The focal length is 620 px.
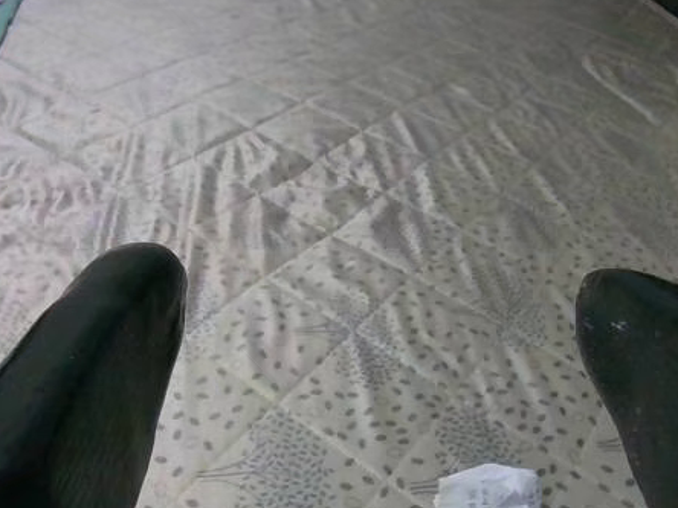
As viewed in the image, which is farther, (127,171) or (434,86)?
(434,86)

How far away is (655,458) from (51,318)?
0.079 metres

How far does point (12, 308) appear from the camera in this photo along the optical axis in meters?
0.508

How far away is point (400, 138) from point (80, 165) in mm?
377

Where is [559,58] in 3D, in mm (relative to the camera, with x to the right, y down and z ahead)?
(377, -334, 1048)

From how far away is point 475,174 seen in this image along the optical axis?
2.415ft

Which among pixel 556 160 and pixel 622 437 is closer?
pixel 622 437

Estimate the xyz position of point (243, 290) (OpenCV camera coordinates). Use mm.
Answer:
(-85, 33, 550)

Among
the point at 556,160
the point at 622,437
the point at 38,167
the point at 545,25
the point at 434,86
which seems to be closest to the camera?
the point at 622,437

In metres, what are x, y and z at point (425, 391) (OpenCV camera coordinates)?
(0.069, 0.110, 0.492)

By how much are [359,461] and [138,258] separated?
38.1 cm

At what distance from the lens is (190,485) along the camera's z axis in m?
0.414

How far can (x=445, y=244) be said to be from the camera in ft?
2.069

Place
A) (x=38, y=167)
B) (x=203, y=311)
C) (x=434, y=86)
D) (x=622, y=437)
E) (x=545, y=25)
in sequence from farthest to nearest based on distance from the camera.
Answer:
(x=545, y=25) > (x=434, y=86) > (x=38, y=167) > (x=203, y=311) > (x=622, y=437)

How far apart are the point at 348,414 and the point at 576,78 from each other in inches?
30.23

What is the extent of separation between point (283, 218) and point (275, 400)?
0.715ft

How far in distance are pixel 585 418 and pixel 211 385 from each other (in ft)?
0.972

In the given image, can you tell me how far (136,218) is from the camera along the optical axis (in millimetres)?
605

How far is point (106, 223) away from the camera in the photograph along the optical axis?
0.597 m

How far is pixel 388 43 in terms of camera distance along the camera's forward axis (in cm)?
99.7

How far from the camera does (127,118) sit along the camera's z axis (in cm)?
73.7

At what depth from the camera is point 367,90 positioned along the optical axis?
86.0 centimetres

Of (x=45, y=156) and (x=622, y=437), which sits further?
(x=45, y=156)
